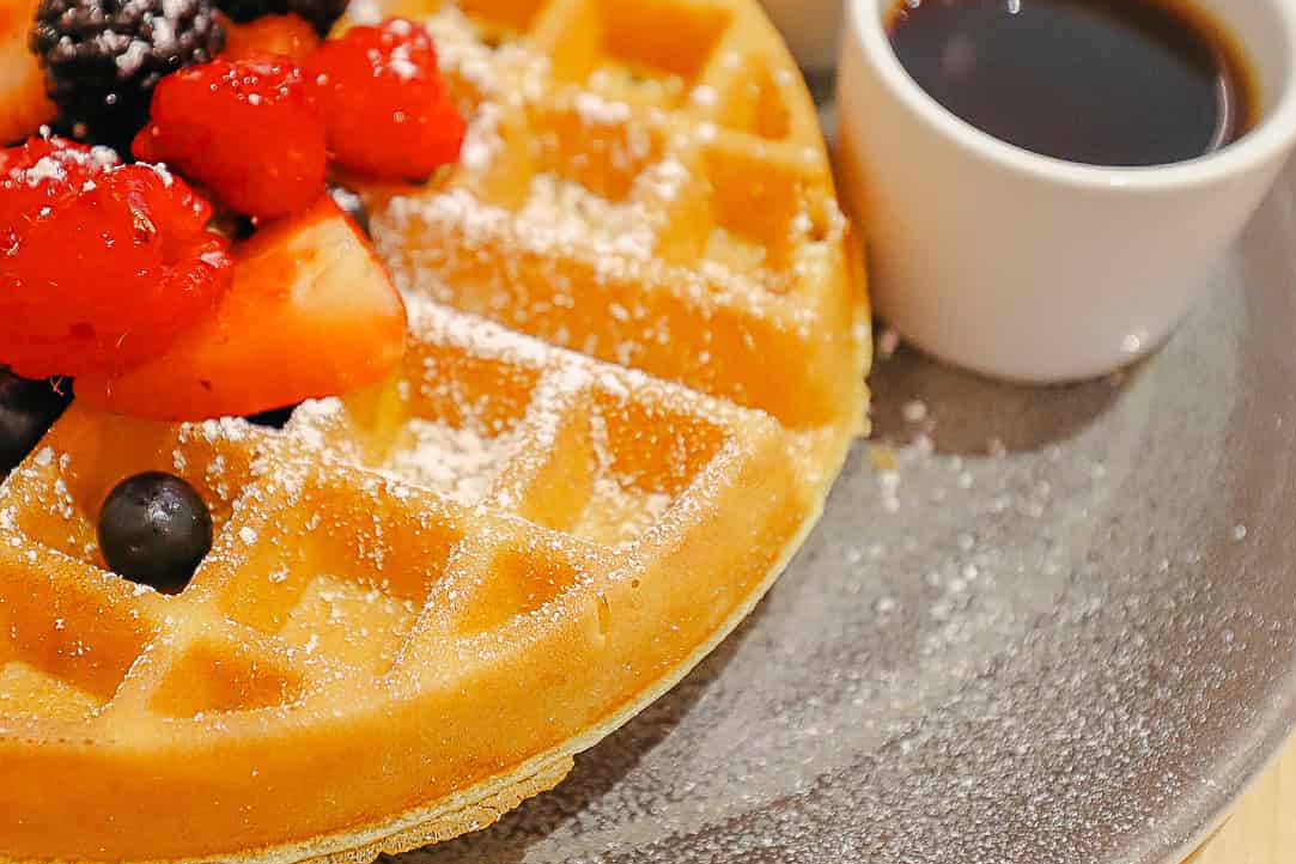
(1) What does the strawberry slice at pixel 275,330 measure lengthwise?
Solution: I make the strawberry slice at pixel 275,330 about 0.037 metres.
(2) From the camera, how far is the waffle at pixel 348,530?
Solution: Around 0.257 metres.
